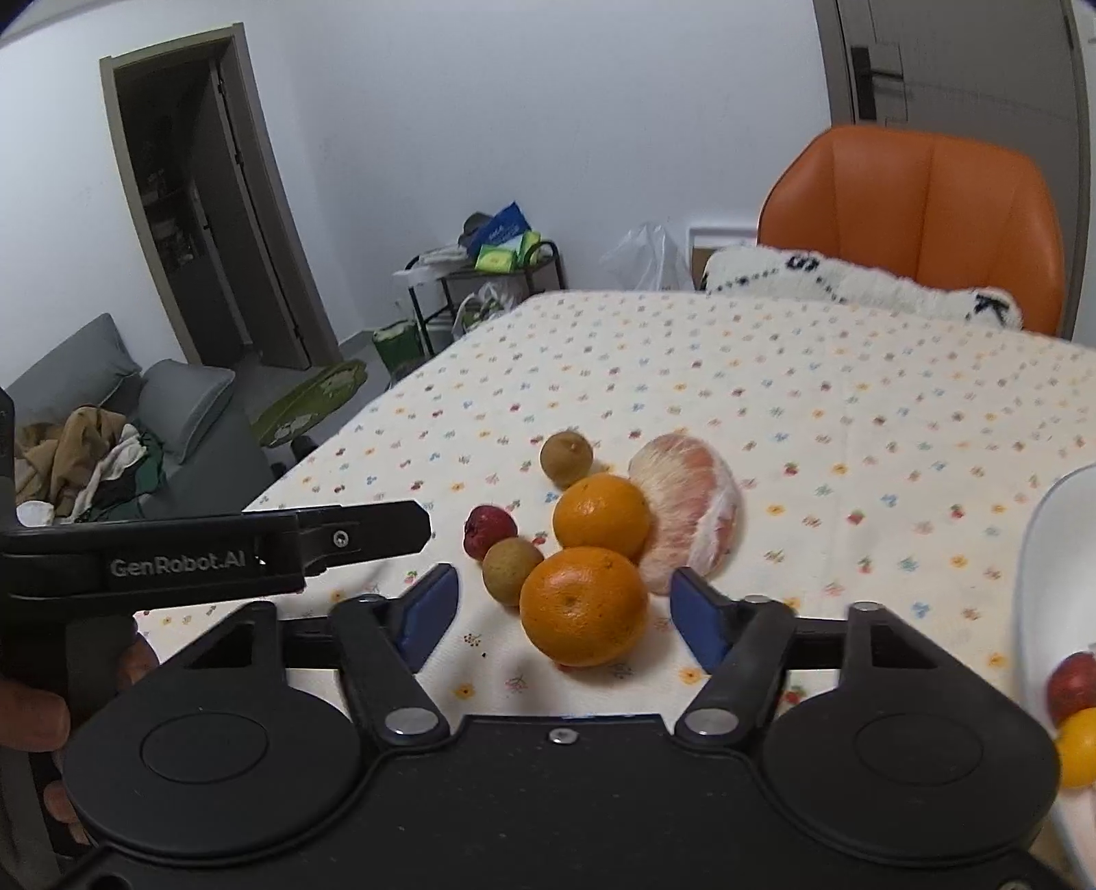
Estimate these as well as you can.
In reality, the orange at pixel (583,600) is 4 centimeters wide.
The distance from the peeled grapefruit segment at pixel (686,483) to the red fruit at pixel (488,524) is 9 centimeters.
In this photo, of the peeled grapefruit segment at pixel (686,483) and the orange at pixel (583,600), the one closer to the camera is the orange.
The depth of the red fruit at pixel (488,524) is 21 centimeters.
